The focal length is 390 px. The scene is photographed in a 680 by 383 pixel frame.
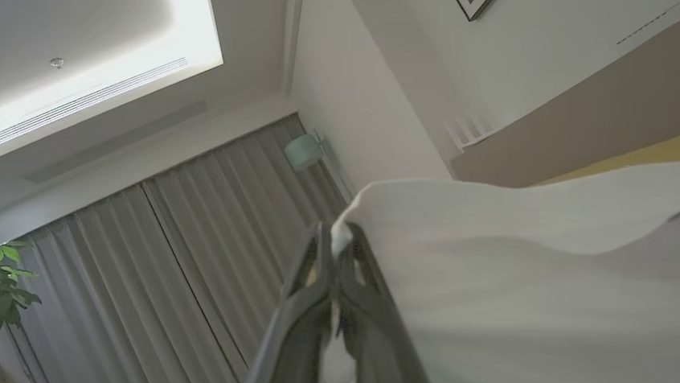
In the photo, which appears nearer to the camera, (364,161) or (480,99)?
(480,99)

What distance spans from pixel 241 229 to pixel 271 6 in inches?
70.09

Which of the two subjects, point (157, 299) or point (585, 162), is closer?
point (585, 162)

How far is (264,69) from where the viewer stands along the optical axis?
10.471ft

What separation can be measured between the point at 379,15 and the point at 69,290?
3079 millimetres

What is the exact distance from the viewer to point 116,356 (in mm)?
2993

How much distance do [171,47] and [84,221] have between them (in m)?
1.64

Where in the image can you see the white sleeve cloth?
[583,315]

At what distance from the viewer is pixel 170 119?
125.83 inches

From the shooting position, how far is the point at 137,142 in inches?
128.95

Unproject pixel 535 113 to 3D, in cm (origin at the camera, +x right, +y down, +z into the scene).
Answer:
(61.4, -24.4, 124.1)

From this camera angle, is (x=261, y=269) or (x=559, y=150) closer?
(x=559, y=150)

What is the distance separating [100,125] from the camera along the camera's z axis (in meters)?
2.81

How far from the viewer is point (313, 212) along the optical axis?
3476 mm

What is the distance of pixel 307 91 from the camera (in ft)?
10.37

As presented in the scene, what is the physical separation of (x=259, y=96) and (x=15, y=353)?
9.281 ft

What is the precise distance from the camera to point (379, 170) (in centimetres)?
253.0

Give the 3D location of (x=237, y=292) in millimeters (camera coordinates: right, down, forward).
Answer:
(-861, 849, 3258)
